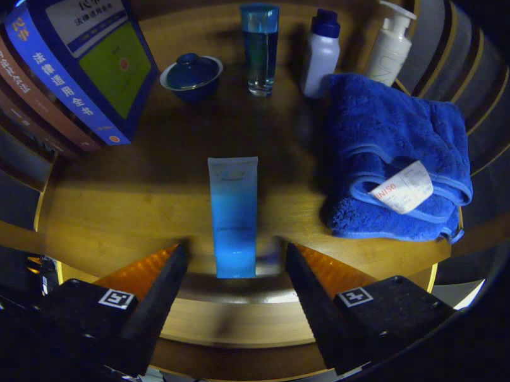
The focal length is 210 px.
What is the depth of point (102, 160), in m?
0.216
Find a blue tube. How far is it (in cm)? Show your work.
Pixel: (233, 171)
Edges: (212, 218), (256, 217)
Span in pixels = sqrt((256 - 212)**2 + (218 - 217)**2) = 44 px
Real span ~ 3.5 cm
Depth = focal length * real span / span in pixels = 210 * 3.5 / 44 = 16.7 cm
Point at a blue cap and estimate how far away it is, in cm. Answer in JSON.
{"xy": [264, 26], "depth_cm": 14.2}
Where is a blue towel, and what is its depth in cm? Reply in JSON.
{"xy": [390, 125], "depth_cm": 11.8}
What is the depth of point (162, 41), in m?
0.237
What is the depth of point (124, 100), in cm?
20.8
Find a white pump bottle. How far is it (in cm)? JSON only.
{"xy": [390, 65], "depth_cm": 15.8}
